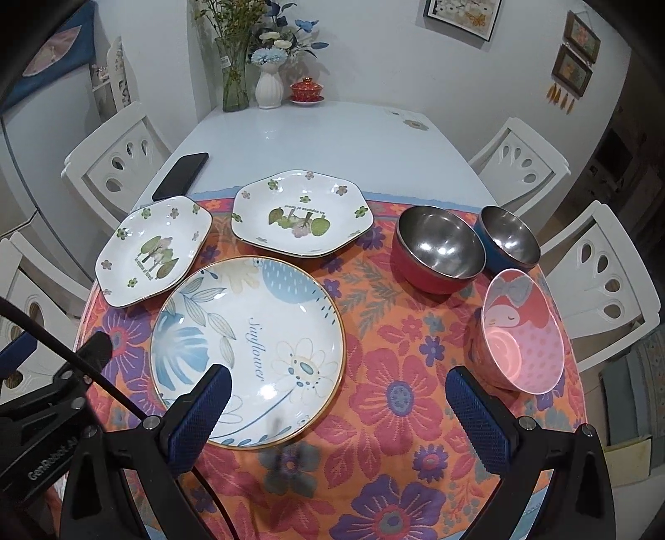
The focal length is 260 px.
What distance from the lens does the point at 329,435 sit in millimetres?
218

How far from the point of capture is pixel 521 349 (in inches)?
10.64

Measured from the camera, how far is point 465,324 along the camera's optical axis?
29.4 centimetres

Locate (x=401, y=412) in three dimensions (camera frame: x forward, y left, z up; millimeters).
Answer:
(234, -68, -118)

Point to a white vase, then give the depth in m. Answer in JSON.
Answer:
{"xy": [269, 89], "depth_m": 0.587}

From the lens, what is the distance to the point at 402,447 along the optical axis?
0.215 m

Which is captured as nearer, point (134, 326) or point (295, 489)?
point (295, 489)

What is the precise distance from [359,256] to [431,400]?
19.7cm

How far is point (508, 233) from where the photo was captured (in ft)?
1.122

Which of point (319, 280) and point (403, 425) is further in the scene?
point (319, 280)

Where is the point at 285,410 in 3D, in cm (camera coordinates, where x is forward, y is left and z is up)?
(21.8, 4.5, -10.6)

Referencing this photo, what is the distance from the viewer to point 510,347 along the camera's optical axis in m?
0.277

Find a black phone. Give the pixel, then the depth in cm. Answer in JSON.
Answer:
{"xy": [181, 175], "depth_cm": 41.1}

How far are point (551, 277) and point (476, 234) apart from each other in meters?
0.473

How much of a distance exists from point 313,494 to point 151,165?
77.7 cm

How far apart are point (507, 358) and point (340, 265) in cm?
25.1

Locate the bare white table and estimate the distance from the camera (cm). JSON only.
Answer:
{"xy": [312, 137], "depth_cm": 53.2}

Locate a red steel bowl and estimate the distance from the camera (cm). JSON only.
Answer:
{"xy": [439, 254], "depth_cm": 32.4}

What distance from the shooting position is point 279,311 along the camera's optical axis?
0.273 meters

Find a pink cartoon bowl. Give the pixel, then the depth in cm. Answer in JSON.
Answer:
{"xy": [522, 337], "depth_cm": 27.2}

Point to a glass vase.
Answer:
(235,75)

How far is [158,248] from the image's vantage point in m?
0.303

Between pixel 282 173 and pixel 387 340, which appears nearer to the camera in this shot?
pixel 387 340
